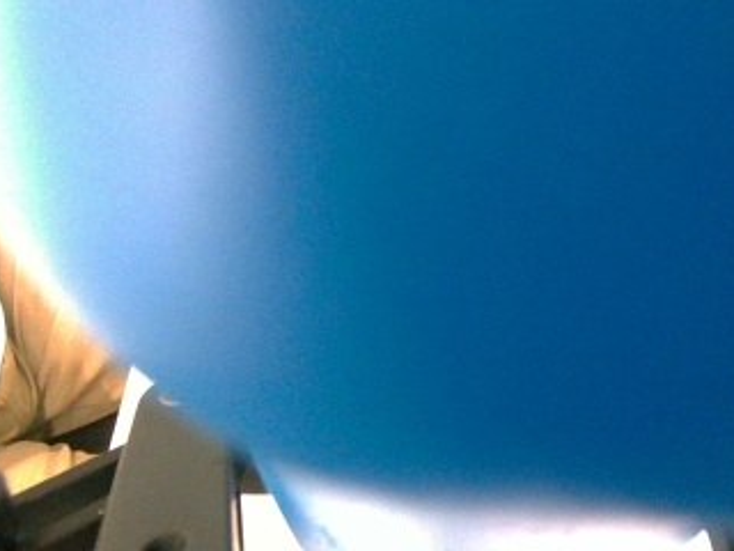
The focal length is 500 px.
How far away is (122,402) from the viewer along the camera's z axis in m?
0.40

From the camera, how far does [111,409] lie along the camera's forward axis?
398mm

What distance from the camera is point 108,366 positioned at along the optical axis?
1.238ft

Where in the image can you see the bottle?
[487, 230]

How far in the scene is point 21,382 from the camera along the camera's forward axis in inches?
13.47

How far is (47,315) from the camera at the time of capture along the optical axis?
35.9cm

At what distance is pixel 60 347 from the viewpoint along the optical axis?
0.36 metres

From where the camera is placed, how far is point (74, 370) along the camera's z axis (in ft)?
1.20

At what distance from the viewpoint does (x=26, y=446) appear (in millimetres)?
329
